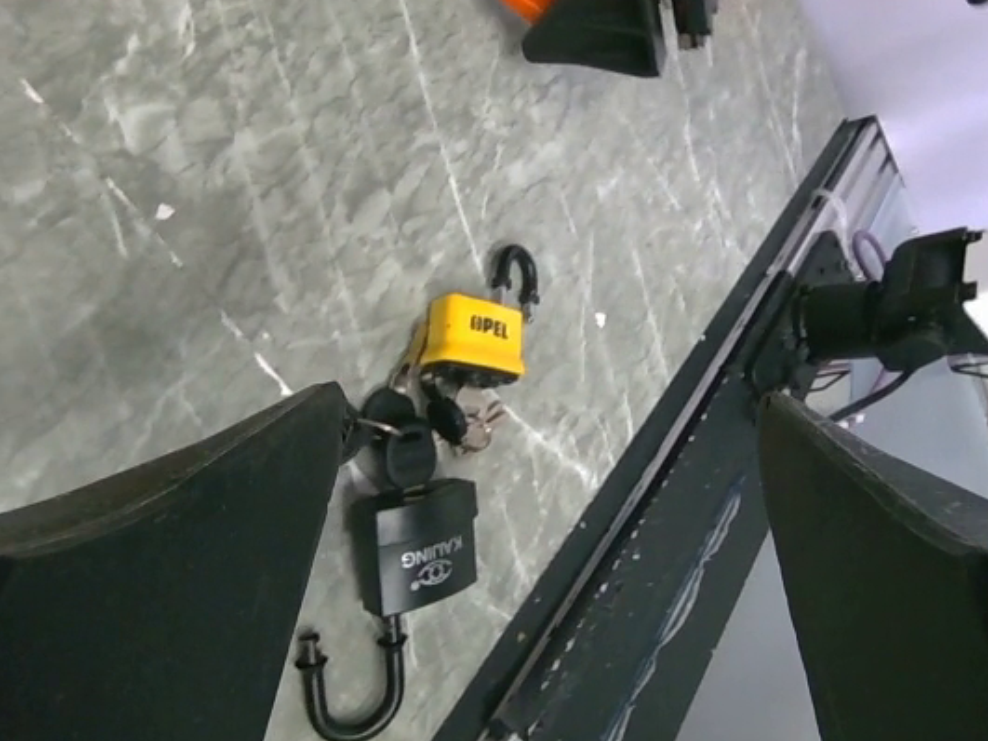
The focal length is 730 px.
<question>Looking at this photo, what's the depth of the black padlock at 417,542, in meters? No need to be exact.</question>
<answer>0.31</answer>
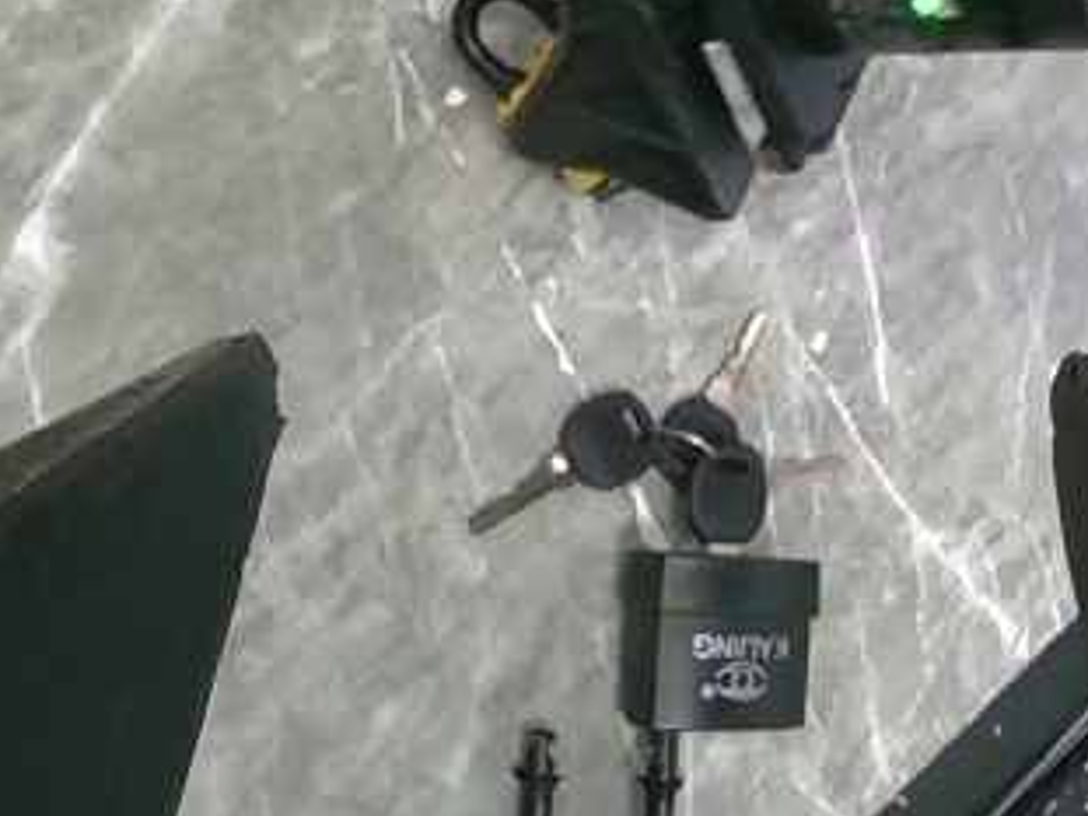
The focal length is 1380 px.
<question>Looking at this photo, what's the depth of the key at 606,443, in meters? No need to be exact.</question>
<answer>0.40</answer>
